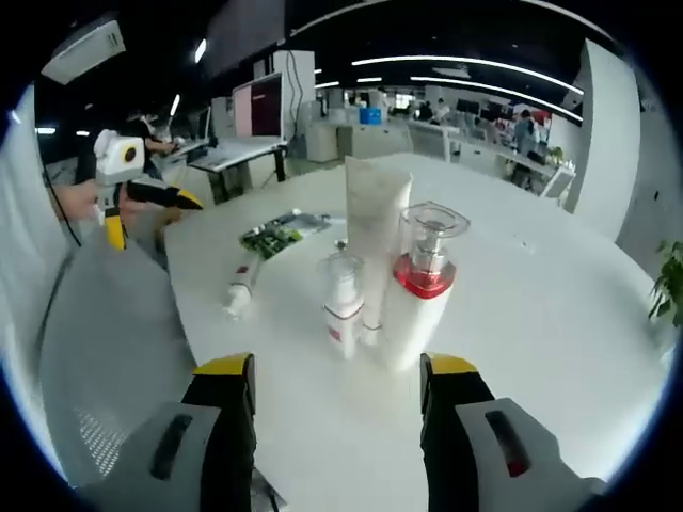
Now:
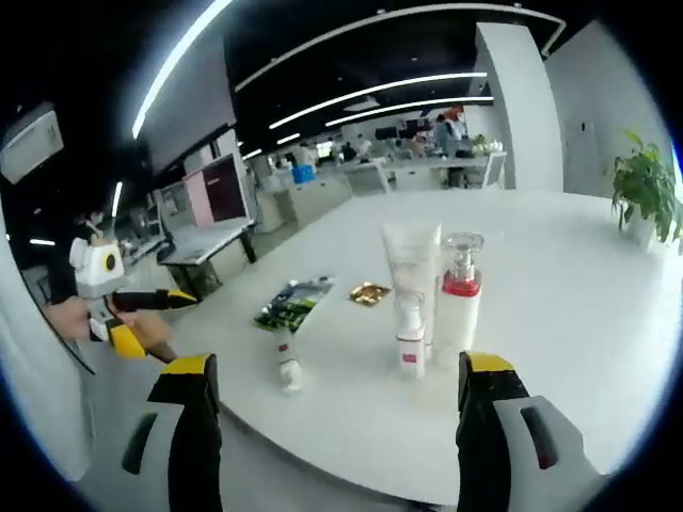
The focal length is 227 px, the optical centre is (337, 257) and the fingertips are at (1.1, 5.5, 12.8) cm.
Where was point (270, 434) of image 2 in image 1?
[191, 346]
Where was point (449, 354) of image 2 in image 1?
[389, 352]
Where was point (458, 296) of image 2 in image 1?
[410, 290]
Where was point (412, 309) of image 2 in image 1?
[343, 278]
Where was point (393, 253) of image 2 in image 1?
[349, 200]
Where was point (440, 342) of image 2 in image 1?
[383, 331]
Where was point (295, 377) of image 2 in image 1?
[236, 302]
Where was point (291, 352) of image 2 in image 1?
[248, 277]
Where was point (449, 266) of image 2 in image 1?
[408, 245]
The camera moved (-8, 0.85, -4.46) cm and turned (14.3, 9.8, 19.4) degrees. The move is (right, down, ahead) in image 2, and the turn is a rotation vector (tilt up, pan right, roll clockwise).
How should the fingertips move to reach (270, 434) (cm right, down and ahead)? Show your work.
In image 1: (191, 346)
Lens distortion: too large to triangulate
Depth ≈ 20.2 cm
Right of the camera ≈ -8.1 cm
Down from the camera ≈ 21.4 cm
Offset = (right, down, depth) - fingertips = (-8.1, 21.4, 20.2) - (1.1, 5.5, 12.8) = (-9.2, 15.9, 7.4) cm
If I closed now, would that point be between the fingertips? no
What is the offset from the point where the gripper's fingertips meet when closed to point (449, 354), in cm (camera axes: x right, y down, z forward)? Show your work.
In image 1: (389, 352)
Lens distortion: too large to triangulate
Depth ≈ 22.5 cm
Right of the camera ≈ 13.2 cm
Down from the camera ≈ 11.5 cm
Offset = (right, down, depth) - fingertips = (13.2, 11.5, 22.5) - (1.1, 5.5, 12.8) = (12.1, 6.0, 9.7) cm
If I closed now, would that point be between the fingertips? no
